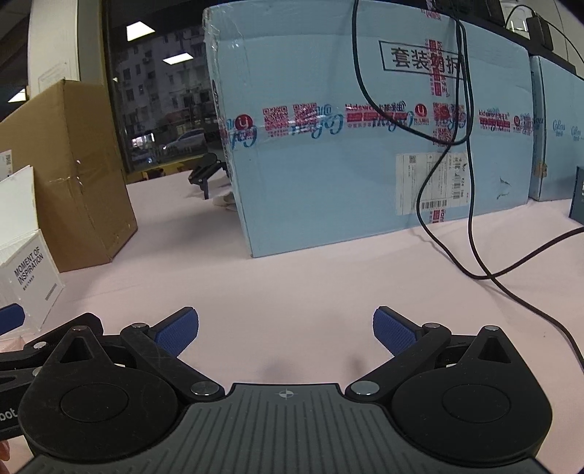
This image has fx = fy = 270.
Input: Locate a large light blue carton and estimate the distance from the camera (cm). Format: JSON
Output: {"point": [365, 128], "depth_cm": 26}
